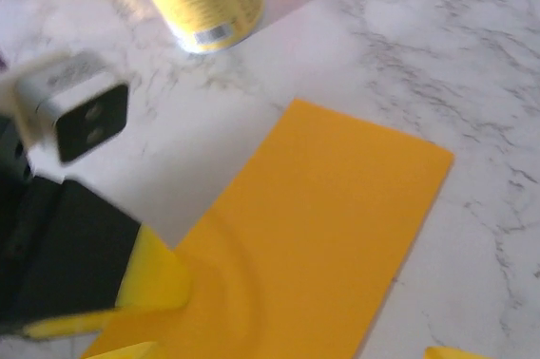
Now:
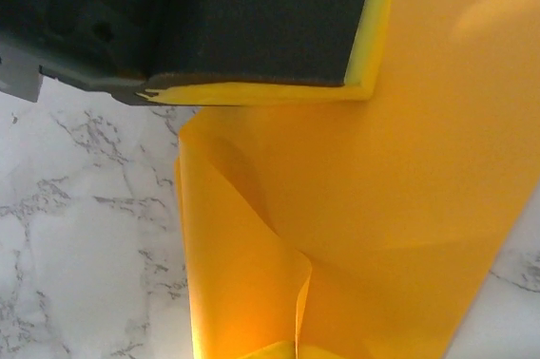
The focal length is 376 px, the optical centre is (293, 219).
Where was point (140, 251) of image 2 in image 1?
out of view
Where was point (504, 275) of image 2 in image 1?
out of view
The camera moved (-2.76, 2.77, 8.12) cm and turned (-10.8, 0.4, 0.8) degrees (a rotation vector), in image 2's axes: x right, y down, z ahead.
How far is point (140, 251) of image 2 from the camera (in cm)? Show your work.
Same point in image 1: out of view, so can't triangulate
Estimated depth ~ 12.0 cm
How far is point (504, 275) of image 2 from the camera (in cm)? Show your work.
Same point in image 1: out of view, so can't triangulate
Estimated depth ~ 9.1 cm
